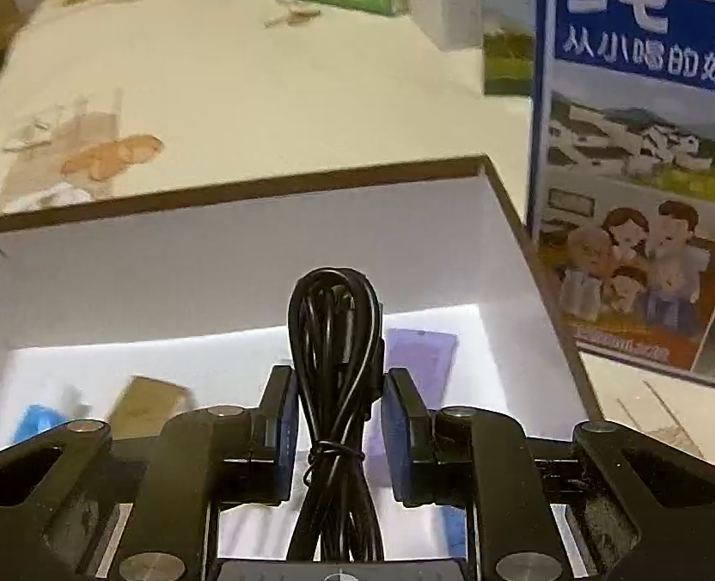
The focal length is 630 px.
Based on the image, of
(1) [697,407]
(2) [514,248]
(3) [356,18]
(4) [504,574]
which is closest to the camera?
(4) [504,574]

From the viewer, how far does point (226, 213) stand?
1.165 feet

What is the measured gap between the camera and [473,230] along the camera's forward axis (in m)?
0.379

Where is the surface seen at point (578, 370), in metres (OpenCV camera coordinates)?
(0.089, 0.033, 0.247)

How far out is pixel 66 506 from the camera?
0.229 ft

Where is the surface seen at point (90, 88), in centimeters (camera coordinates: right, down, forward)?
(-34.1, -25.3, 74.1)

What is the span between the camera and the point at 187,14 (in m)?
0.898

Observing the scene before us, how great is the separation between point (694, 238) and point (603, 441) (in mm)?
258

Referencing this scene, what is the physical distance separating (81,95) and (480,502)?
791mm

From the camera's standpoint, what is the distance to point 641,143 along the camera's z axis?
28.2cm

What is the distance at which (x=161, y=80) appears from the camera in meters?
0.735

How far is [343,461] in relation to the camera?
4.85 inches

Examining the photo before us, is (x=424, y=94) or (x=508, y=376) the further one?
(x=424, y=94)

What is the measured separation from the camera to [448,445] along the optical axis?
0.326 ft

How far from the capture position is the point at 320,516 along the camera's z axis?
0.384ft

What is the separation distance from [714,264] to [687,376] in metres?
0.087

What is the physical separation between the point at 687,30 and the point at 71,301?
1.259 feet

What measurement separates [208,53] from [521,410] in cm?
64.3

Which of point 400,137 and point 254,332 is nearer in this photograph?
point 254,332

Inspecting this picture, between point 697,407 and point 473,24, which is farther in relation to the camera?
point 473,24

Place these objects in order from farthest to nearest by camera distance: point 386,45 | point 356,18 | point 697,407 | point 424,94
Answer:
point 356,18 > point 386,45 > point 424,94 > point 697,407

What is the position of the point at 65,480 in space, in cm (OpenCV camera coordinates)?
(-3.7, 2.5, 7.5)

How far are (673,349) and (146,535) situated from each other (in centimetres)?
35.4
